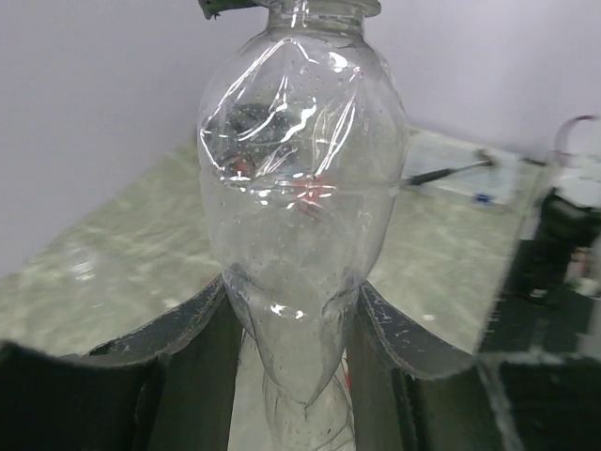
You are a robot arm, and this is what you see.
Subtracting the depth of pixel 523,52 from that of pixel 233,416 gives -21.6cm.
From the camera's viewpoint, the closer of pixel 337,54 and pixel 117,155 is pixel 337,54.
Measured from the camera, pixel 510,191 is 68.6cm away.
